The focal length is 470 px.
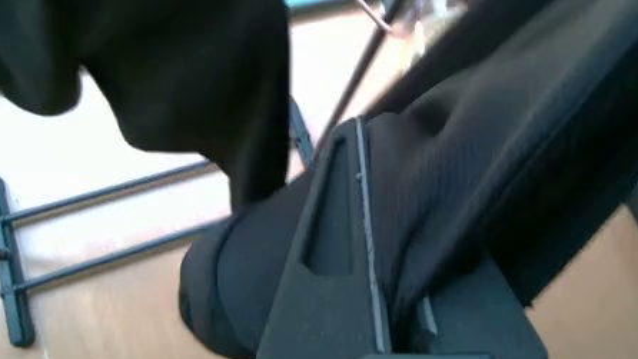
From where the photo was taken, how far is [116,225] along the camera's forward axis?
117.9 centimetres

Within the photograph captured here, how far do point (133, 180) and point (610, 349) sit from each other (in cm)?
134.6

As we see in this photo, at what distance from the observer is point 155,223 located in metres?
1.196

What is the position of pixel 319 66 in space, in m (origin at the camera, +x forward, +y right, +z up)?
(1.406, 0.003, 0.345)

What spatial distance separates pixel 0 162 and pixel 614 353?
167.6cm

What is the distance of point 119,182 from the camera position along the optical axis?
3.989 feet

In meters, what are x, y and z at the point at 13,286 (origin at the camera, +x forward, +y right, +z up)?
(1.074, -0.679, -0.238)

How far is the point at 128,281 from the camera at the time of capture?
44.93 inches

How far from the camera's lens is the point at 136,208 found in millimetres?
1200

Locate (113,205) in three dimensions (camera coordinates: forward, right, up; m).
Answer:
(1.193, -0.513, -0.063)

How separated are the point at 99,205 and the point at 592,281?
4.450ft

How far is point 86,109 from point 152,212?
346 mm

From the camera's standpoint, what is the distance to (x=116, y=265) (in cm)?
114.9

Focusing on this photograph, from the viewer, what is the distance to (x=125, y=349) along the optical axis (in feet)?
3.582

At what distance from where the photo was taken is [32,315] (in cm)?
108.3

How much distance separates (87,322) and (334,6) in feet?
3.696

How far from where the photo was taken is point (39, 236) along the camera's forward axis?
1.140m
